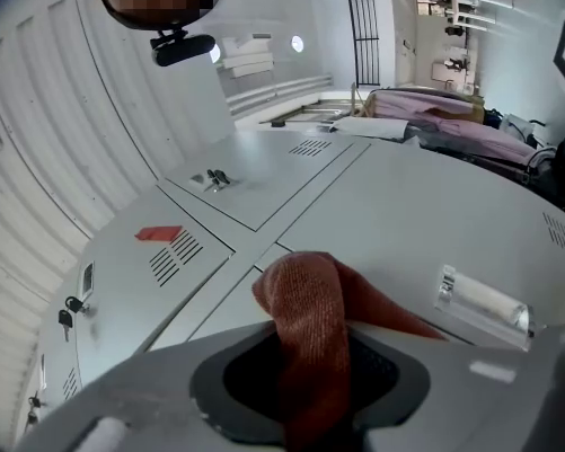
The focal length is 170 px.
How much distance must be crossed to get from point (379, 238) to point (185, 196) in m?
0.314

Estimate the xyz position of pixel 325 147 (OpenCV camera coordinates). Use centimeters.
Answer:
(7.8, -14.8, 29.5)

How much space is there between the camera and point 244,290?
0.142 meters

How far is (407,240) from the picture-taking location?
131 millimetres

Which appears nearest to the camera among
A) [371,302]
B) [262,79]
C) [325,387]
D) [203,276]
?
[325,387]

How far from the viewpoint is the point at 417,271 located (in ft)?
0.361

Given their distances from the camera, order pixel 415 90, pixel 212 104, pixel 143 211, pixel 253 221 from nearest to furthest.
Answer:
pixel 253 221 → pixel 143 211 → pixel 415 90 → pixel 212 104

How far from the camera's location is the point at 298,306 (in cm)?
7.8

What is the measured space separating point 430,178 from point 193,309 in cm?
31.3

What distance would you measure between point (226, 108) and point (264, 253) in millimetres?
1461

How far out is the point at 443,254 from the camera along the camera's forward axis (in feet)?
0.363

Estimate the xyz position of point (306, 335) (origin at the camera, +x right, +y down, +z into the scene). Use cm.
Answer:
(1.0, 4.9, 6.8)

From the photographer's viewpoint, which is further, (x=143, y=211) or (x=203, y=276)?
(x=143, y=211)

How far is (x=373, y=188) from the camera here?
0.187 metres

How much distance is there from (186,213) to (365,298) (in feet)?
0.864

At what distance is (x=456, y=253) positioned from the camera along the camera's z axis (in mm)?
106

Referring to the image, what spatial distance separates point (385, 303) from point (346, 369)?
59 millimetres

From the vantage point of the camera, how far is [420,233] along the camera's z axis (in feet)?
0.429

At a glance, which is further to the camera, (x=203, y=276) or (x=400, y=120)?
(x=400, y=120)

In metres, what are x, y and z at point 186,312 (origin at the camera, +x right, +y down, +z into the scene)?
(-0.090, 0.079, 0.138)

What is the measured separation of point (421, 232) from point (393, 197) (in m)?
0.055

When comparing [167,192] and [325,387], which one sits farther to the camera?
[167,192]

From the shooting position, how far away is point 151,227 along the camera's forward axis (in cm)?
25.2
